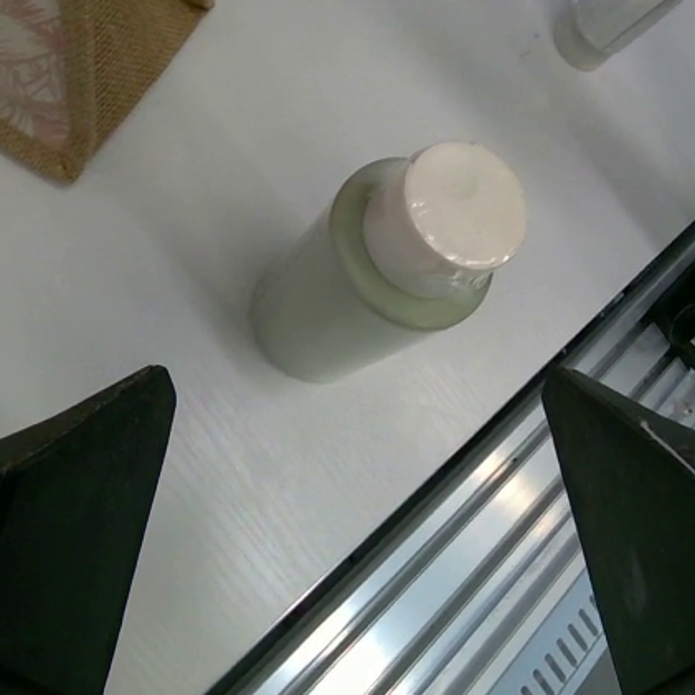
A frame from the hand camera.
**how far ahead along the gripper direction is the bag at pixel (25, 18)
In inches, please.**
~6.5 inches

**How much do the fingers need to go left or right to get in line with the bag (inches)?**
Left by 5.3 inches

